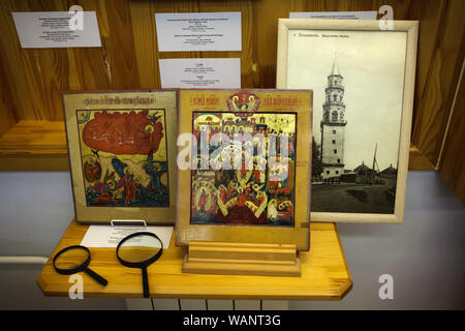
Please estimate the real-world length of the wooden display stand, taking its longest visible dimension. I'd guess 22.4 centimetres.
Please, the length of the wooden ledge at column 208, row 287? It's 59.7 centimetres long.
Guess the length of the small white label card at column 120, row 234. close to 19.0 centimetres
